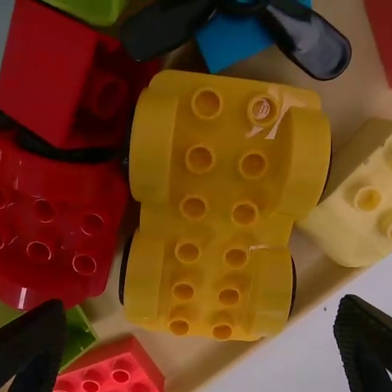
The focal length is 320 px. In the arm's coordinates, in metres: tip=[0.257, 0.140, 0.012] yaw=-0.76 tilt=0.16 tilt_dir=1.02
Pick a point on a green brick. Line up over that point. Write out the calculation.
Green brick: pixel (77, 336)
Where the gripper would land: (203, 282)
Error right in the image ≈ -0.055 m
Error up in the image ≈ -0.036 m
Image right, in the arm's axes = (cos(yaw), sin(yaw)) = (cos(-0.76), sin(-0.76)) = (0.725, -0.689)
Image up, in the arm's axes = (-sin(yaw), cos(yaw)) = (0.689, 0.725)
Move = error right × image right + error up × image up = -0.055 × (0.725, -0.689) + (-0.036) × (0.689, 0.725) = (-0.065, 0.012) m
New position = tip + move = (0.257, 0.140) + (-0.065, 0.012) = (0.192, 0.152) m
Distance to move = √((-0.065)² + 0.012²) = 0.066 m
Lined up before the move (within 0.02 m)? 0.066 ≥ 0.02, so no
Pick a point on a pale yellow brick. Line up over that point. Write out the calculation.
Pale yellow brick: pixel (389, 192)
Where the gripper would land: (203, 282)
Error right in the image ≈ 0.060 m
Error up in the image ≈ 0.033 m
Image right, in the arm's axes = (cos(yaw), sin(yaw)) = (cos(-0.76), sin(-0.76)) = (0.725, -0.689)
Image up, in the arm's axes = (-sin(yaw), cos(yaw)) = (0.689, 0.725)
Move = error right × image right + error up × image up = 0.060 × (0.725, -0.689) + 0.033 × (0.689, 0.725) = (0.066, -0.017) m
New position = tip + move = (0.257, 0.140) + (0.066, -0.017) = (0.323, 0.123) m
Distance to move = √(0.066² + (-0.017)²) = 0.068 m
Lined up before the move (within 0.02 m)? 0.068 ≥ 0.02, so no
